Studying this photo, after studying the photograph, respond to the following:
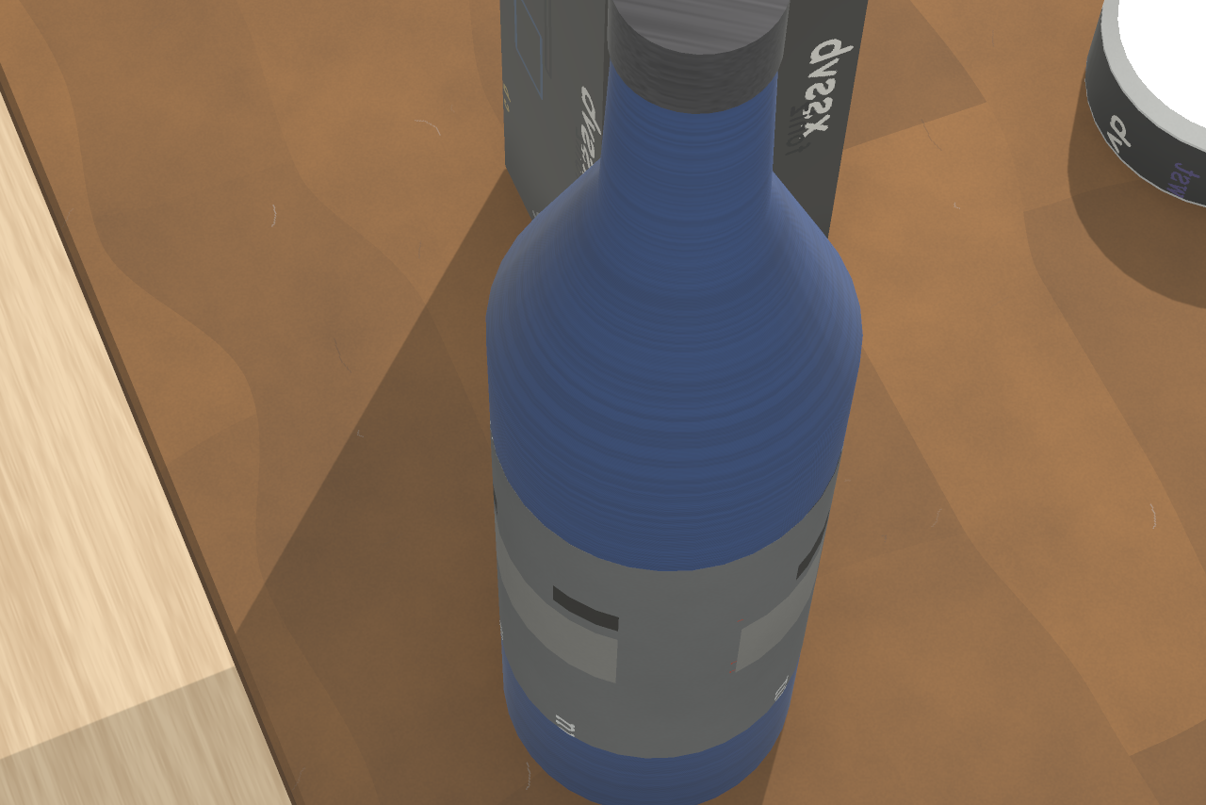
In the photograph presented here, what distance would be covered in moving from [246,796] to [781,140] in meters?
0.759

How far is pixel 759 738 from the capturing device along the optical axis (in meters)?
0.672

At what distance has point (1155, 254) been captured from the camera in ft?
2.517

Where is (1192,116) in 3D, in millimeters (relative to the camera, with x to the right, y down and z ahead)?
(164, -80, 747)

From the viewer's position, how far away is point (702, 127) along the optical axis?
1.482 ft

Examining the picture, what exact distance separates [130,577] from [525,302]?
0.935 m

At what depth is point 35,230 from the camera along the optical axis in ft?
4.984

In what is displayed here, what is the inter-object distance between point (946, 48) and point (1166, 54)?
0.234ft

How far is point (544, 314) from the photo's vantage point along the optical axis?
20.27 inches

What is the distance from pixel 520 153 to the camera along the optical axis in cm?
75.0

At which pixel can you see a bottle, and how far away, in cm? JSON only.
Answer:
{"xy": [667, 421], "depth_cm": 51.1}

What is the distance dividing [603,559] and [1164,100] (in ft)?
0.904

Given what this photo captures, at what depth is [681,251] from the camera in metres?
0.484

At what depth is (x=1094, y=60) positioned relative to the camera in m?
0.776

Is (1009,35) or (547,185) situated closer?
(547,185)

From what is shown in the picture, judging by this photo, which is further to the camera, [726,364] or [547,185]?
[547,185]

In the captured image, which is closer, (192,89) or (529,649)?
(529,649)

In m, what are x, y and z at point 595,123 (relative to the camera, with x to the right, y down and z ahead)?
(-0.002, -0.068, 0.654)
